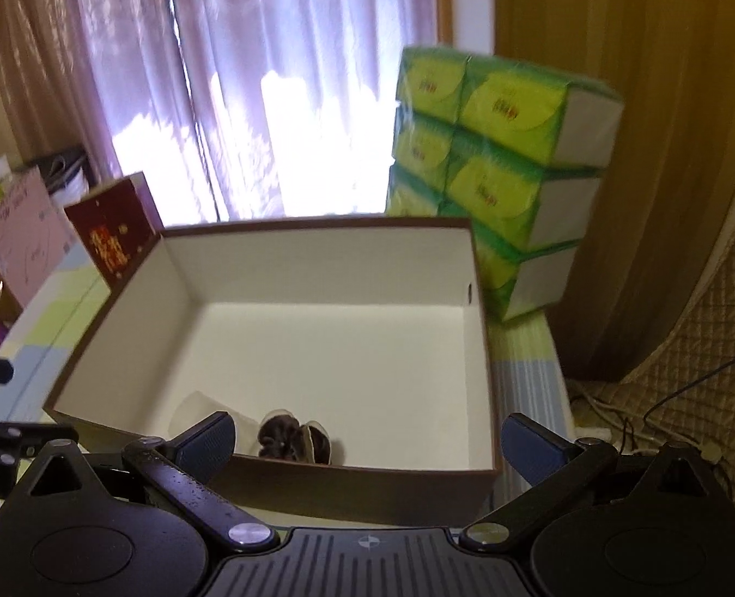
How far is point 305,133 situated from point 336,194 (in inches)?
10.52

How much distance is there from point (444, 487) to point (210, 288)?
36.1 centimetres

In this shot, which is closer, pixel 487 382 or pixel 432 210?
pixel 487 382

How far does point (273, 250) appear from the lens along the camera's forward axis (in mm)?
408

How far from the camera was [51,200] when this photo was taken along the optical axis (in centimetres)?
107.1

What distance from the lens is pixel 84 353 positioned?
29.0 centimetres

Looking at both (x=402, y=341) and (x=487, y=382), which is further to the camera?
(x=402, y=341)

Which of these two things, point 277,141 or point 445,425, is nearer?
point 445,425

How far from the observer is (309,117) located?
125.3 centimetres

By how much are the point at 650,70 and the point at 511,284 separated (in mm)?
393

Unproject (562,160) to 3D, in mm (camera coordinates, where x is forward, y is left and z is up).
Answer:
(304, -164, 118)

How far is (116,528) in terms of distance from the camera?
0.048 meters

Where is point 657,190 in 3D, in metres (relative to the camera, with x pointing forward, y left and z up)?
(0.519, -0.468, 0.180)

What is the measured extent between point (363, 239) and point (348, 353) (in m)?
0.113

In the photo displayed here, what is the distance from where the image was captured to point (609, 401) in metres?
0.664

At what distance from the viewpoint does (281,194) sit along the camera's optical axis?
4.746 ft

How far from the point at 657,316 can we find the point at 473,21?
2.181 ft

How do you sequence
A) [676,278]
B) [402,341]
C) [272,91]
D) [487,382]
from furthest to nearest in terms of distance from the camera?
1. [272,91]
2. [676,278]
3. [402,341]
4. [487,382]

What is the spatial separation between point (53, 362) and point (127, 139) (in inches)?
47.06

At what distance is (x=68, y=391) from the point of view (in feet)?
0.866

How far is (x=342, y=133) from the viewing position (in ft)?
4.254

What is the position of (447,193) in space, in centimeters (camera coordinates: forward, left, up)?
(43.2, -8.8, 11.6)

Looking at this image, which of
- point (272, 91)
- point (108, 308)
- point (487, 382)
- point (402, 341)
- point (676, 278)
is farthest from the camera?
point (272, 91)
